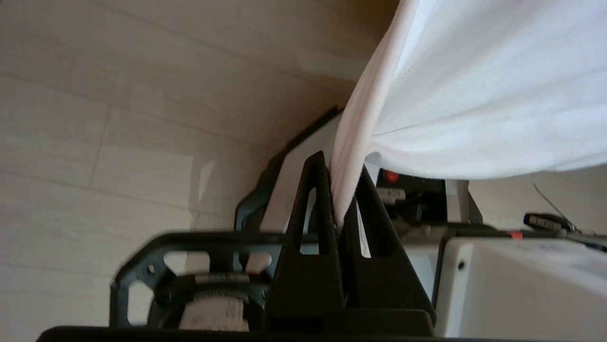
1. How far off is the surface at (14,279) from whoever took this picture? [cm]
68.0 cm
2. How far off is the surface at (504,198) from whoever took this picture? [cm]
102.6 cm
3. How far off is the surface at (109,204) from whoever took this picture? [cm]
69.8 cm
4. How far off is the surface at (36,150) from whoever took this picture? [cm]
63.2 cm
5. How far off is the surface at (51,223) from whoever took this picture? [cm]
67.4 cm
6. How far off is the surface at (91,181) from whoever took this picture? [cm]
67.5 cm
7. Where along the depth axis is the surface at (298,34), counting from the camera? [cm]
74.6 cm
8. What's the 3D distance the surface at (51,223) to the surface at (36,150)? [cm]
16.5 cm
